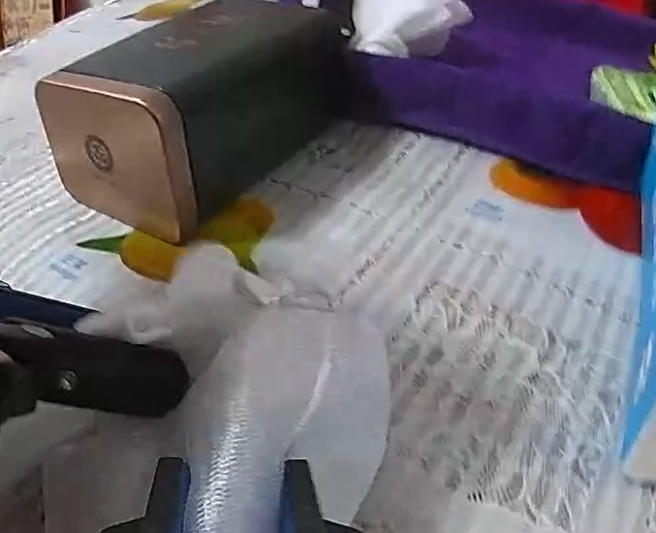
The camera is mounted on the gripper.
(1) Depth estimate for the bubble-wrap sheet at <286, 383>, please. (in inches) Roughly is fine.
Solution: 5 inches
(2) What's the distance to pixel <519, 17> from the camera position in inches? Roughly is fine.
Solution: 16 inches
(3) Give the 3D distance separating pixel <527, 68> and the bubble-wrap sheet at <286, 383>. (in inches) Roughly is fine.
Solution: 13 inches
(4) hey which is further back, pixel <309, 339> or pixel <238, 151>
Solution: Pixel <238, 151>
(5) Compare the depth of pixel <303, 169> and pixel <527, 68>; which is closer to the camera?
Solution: Pixel <303, 169>
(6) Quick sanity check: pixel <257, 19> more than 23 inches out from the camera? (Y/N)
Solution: N
